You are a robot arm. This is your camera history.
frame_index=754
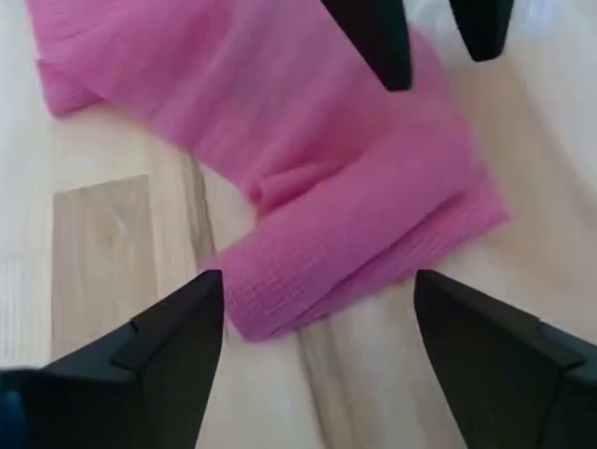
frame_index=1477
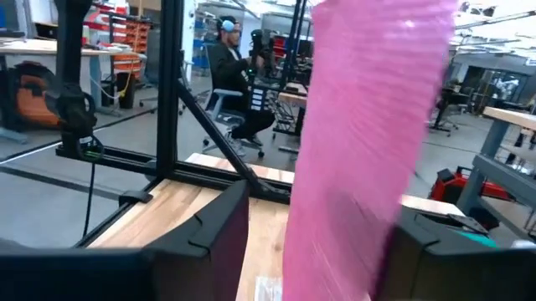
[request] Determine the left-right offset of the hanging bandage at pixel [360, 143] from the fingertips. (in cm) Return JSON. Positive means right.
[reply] {"right_cm": 1.7}
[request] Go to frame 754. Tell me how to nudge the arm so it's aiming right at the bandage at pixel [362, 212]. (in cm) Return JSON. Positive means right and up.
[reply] {"right_cm": 1.6, "up_cm": 1.0}
